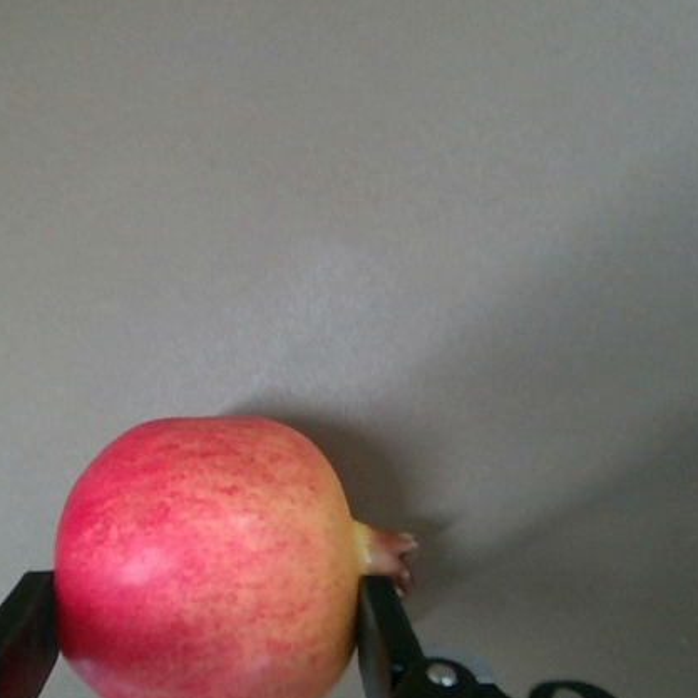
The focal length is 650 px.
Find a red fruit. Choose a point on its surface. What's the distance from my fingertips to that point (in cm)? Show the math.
Where the fingertips would meet: at (212, 600), depth: about 16.4 cm
Red fruit: at (211, 558), depth: about 12.9 cm
Ahead = object depth - fingertip depth = 12.9 - 16.4 = -3.5 cm
Right of the fingertips: about 0.2 cm
Down from the fingertips: about -2.1 cm
Straight-line distance = sqrt(ahead^2 + right^2 + down^2) = sqrt((-3.5)^2 + 0.2^2 + (-2.1)^2) = 4.1 cm
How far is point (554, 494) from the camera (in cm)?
17.4
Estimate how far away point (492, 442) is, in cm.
18.0
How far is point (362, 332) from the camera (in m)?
0.193
